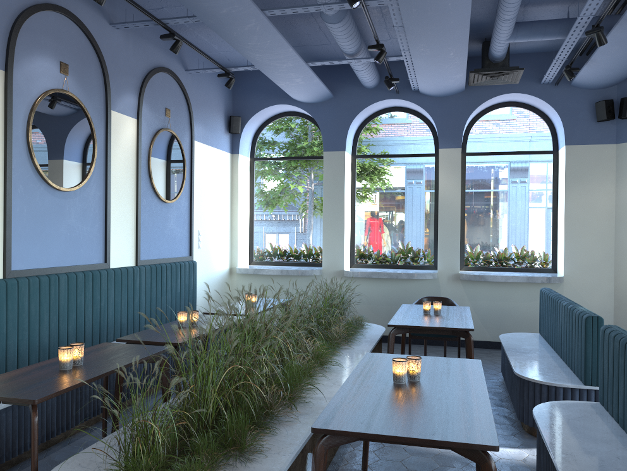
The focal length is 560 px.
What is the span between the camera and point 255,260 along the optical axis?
8818 mm

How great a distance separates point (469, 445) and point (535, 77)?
6.45m

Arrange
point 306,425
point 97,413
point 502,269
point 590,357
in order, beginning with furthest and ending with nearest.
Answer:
point 502,269
point 97,413
point 590,357
point 306,425

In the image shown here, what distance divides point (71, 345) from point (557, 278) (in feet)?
19.4

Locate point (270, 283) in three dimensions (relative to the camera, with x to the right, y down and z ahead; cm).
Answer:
(-63, 70, 823)

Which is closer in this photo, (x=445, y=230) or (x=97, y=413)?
(x=97, y=413)

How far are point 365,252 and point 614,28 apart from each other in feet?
14.2

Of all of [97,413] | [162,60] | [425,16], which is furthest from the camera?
[162,60]

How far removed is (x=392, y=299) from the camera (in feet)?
25.6

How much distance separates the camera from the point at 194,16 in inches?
203

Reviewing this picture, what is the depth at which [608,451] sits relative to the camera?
2770 mm

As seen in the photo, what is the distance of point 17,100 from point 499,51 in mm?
4920

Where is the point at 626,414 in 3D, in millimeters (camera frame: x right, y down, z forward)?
(1680, 963, 3018)

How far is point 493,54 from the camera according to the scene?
21.3 ft

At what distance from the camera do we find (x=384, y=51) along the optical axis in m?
5.75

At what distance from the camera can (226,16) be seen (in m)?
4.87

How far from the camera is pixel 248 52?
19.2 feet

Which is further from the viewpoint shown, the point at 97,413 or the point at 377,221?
the point at 377,221

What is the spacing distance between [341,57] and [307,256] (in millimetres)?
2953

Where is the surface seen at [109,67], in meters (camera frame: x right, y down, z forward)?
(-1.96, -1.61, 5.39)

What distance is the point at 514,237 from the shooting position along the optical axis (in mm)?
7879

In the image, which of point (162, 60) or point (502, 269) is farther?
point (502, 269)

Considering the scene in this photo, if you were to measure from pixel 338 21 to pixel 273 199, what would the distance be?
3.74m
